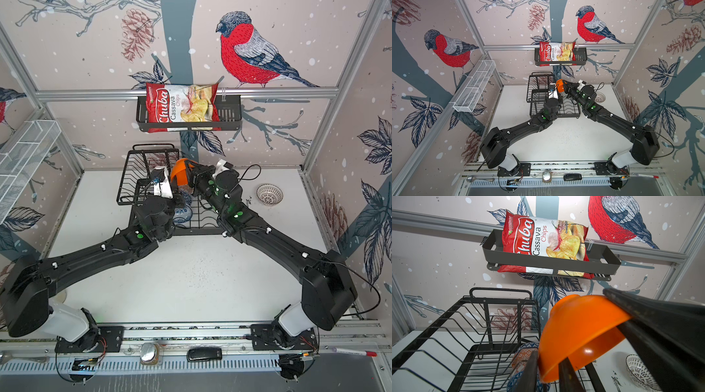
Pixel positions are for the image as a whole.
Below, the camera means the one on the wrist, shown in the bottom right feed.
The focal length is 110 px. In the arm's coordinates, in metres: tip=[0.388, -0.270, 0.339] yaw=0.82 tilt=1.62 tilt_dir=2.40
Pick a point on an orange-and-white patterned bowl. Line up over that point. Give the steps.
Orange-and-white patterned bowl: at (522, 357)
Spot straight below the gripper: (547, 355)
Gap right in the image ≈ -0.042 m
Gap up in the image ≈ 0.164 m
Image right, in the arm's axes = (cos(yaw), sin(yaw)) = (cos(0.82), sin(0.82)) = (0.682, 0.731)
Image up, in the arm's axes = (-sin(yaw), cos(yaw)) = (-0.731, 0.682)
Move = gap right · image right + gap up · image up = -0.042 · (0.682, 0.731) + 0.164 · (-0.731, 0.682) = (-0.149, 0.081) m
Goal = tip + move = (0.388, -0.270) + (-0.149, 0.081) = (0.239, -0.189) m
Length of the move = √((-0.149)² + 0.081²) = 0.170 m
Lined up to begin with (within 0.02 m)? 0.170 ≥ 0.02, so no
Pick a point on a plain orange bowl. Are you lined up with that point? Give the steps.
Plain orange bowl: at (578, 328)
Spot straight below the gripper: (547, 355)
Gap right in the image ≈ 0.017 m
Gap up in the image ≈ -0.006 m (measured parallel to the ground, though from here the point appears above the landing spot)
Image right, in the arm's axes = (cos(yaw), sin(yaw)) = (cos(0.82), sin(0.82)) = (0.682, 0.731)
Image up, in the arm's axes = (-sin(yaw), cos(yaw)) = (-0.731, 0.682)
Move = gap right · image right + gap up · image up = 0.017 · (0.682, 0.731) + (-0.006) · (-0.731, 0.682) = (0.016, 0.008) m
Goal = tip + move = (0.388, -0.270) + (0.016, 0.008) = (0.404, -0.262) m
Length of the move = √(0.016² + 0.008²) = 0.018 m
Lined up (within 0.02 m)? 0.018 < 0.02, so yes
